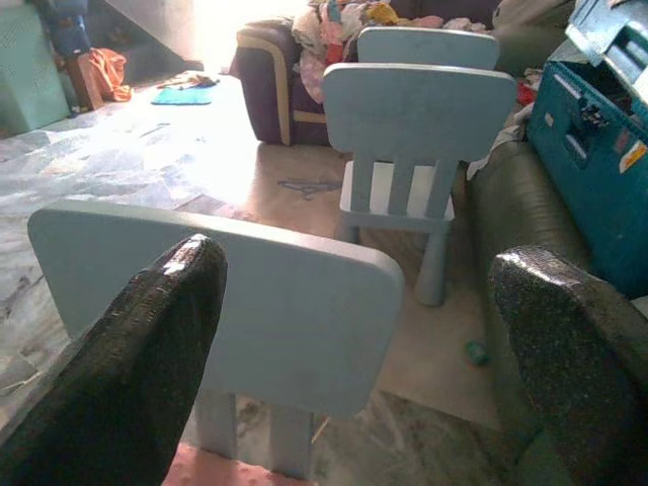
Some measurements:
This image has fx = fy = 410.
Operator: Does the spot at pixel (431, 285) or the spot at pixel (542, 345) sit farther from the camera? Return JSON.
Robot: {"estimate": "spot at pixel (431, 285)"}
Operator: How far apart, point to point, are the spot at pixel (486, 165) and the spot at pixel (561, 372)? Give it in centimetres. Round it. Return JSON.
Robot: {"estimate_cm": 104}
Operator: distance camera the spot at pixel (611, 397)
Give it in centimetres. Round it. Return JSON.
Robot: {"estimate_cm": 6}
Operator: Give me the range from the camera to the spot at pixel (486, 165). Give it in centimetres. Round it. Return JSON.
Robot: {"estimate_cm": 103}
Operator: As seen in the photo, which lies farther from the camera: the spot at pixel (561, 372) or the spot at pixel (288, 373)? Return JSON.
Robot: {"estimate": "spot at pixel (288, 373)"}
Operator: Next, the distance between the spot at pixel (197, 325) and the spot at pixel (611, 397). Give it in centimetres. Round it. Return JSON.
Robot: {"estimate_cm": 7}
